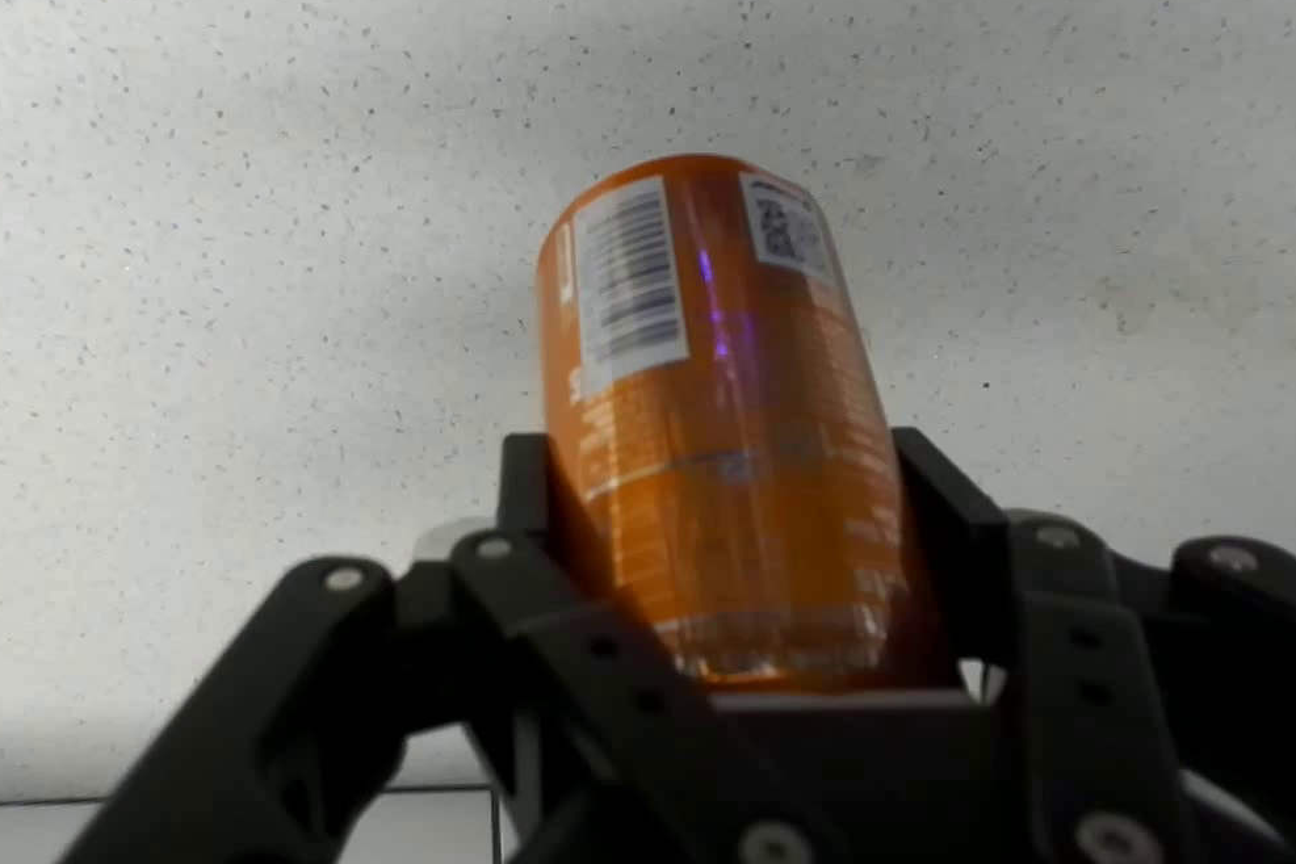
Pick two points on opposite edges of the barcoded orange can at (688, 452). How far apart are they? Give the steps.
Real size ≈ 5.1 cm
Opposite edges: (555, 488), (878, 401)
Size in the image = √((878 - 555)² + (488 - 401)²) = 335 px
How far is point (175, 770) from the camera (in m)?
0.085
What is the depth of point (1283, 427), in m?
0.461
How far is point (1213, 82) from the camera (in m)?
0.362
